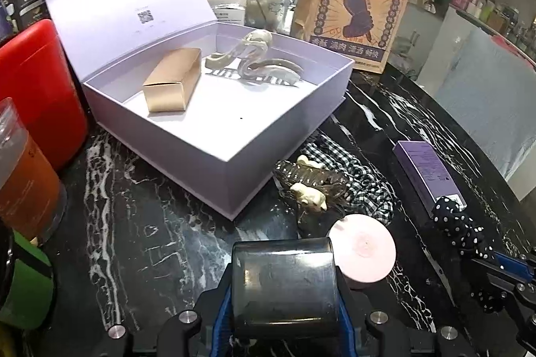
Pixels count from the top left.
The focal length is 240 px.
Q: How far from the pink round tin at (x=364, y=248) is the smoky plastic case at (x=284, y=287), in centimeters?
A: ~7.9 centimetres.
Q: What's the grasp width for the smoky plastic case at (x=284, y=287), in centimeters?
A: ~4.2 centimetres.
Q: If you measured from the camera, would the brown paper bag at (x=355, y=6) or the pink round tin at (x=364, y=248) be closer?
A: The pink round tin.
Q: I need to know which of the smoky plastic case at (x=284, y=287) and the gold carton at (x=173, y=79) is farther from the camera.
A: The gold carton.
